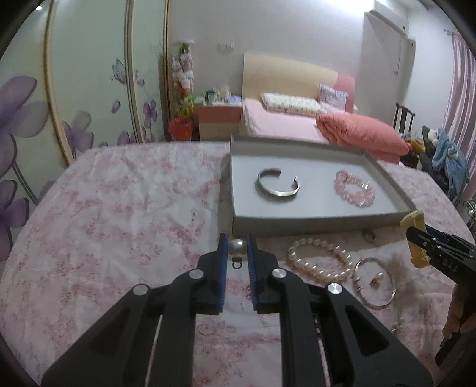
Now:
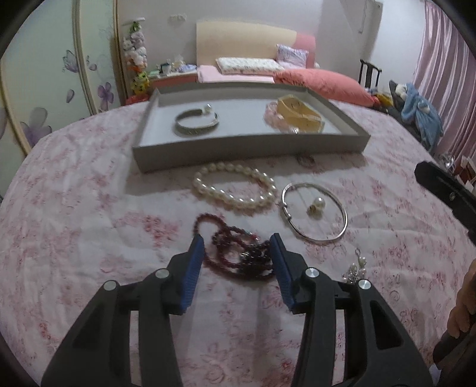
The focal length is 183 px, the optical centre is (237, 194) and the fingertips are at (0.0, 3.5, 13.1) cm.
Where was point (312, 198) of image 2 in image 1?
[375, 272]
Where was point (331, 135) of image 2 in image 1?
[391, 214]
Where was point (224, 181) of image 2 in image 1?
[313, 255]
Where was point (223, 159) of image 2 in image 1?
[308, 233]
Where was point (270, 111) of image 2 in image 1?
[340, 181]
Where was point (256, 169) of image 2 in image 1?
[337, 247]
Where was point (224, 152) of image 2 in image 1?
[312, 228]
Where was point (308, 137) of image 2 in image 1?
[374, 217]
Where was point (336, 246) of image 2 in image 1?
[386, 309]
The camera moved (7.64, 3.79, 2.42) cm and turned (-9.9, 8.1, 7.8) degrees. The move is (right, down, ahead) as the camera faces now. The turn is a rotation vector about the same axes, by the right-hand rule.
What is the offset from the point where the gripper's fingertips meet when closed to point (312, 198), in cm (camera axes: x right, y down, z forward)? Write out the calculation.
Same point in image 1: (375, 272)
Lens distortion: too large to triangulate
Depth by eye ≈ 17.5 cm
Right of the camera ≈ 7.6 cm
Down from the camera ≈ 0.4 cm
From the fingertips = (right, down, depth) − fingertips = (7.6, 0.4, 17.5) − (0.0, 3.5, 13.1) = (7.6, -3.1, 4.4) cm
Between the fingers? no
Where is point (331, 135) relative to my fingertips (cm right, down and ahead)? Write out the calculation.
Same point in image 1: (391, 214)
Lens distortion: too large to triangulate
Depth by eye ≈ 20.0 cm
Right of the camera ≈ 11.8 cm
Down from the camera ≈ -7.3 cm
From the fingertips = (right, down, depth) − fingertips = (11.8, -7.3, 20.0) − (0.0, 3.5, 13.1) = (11.8, -10.8, 6.9) cm
Between the fingers? no
